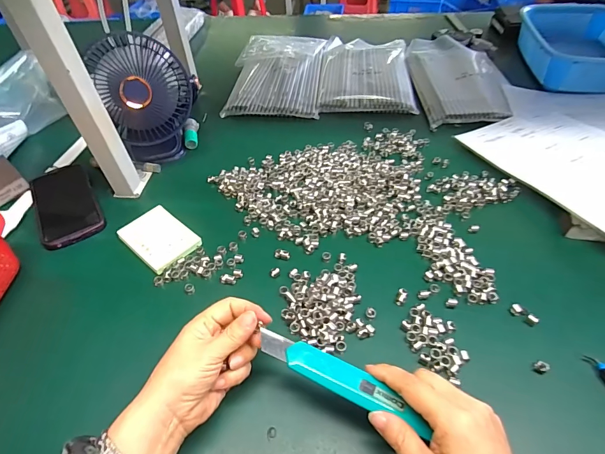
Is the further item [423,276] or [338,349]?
[423,276]

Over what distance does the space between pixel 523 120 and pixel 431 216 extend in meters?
0.30

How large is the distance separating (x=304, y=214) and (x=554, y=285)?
311mm

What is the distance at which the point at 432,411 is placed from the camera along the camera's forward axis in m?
0.24

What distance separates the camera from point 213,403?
11.81 inches

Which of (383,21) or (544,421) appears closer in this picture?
(544,421)

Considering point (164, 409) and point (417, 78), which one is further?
point (417, 78)

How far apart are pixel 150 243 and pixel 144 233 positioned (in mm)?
21

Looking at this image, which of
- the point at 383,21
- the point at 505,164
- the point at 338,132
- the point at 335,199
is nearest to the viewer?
the point at 335,199

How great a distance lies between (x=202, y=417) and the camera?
0.947 feet

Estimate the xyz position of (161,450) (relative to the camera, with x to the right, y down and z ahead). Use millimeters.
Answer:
(-105, 165, 265)

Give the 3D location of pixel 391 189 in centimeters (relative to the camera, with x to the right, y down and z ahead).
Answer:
(12.8, -5.5, 51.5)

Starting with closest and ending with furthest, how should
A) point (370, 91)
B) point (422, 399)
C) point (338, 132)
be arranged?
point (422, 399)
point (338, 132)
point (370, 91)

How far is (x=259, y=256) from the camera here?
0.45 m

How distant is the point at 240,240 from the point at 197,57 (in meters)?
0.76

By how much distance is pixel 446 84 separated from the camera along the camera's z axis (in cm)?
71.2

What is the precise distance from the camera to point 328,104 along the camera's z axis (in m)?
0.69

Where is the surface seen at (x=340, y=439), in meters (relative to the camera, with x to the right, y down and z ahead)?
(0.032, 0.181, 0.305)

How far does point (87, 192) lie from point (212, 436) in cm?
39.0

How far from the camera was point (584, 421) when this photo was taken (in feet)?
1.05

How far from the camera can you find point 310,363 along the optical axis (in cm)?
28.5

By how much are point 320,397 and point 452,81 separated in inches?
25.91

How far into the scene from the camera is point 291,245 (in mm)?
458
